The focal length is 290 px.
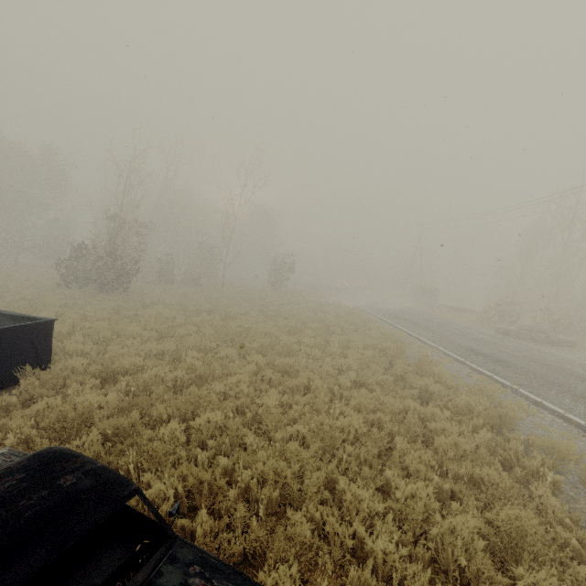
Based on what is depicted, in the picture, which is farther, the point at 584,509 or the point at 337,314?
the point at 337,314

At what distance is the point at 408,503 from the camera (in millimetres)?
4090

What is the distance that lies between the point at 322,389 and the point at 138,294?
17.6 metres

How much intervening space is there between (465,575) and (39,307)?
17281mm

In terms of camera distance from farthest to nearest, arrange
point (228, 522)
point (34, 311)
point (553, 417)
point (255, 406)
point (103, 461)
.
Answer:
point (34, 311), point (553, 417), point (255, 406), point (103, 461), point (228, 522)

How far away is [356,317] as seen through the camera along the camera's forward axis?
21297 millimetres

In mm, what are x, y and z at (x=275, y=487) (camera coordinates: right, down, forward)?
(-274, 2983, 4492)

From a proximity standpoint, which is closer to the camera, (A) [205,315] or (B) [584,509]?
(B) [584,509]

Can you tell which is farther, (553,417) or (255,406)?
(553,417)

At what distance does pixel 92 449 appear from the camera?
4.59 metres

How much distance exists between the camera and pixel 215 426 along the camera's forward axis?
6102 mm

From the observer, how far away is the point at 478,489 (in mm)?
5262

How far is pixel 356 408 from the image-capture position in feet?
23.2

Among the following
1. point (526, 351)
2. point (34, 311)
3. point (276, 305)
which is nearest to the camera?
point (34, 311)

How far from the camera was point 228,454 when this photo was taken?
545 centimetres

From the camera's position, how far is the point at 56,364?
796 centimetres

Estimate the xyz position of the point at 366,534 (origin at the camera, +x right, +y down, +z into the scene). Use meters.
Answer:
(0.96, 3.13, 3.80)

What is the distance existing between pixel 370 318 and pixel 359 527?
1710 centimetres

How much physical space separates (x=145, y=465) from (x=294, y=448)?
228 cm

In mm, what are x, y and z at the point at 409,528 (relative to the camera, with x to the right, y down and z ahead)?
(1581, 3192, 3967)

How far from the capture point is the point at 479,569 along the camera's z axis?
3.58 meters
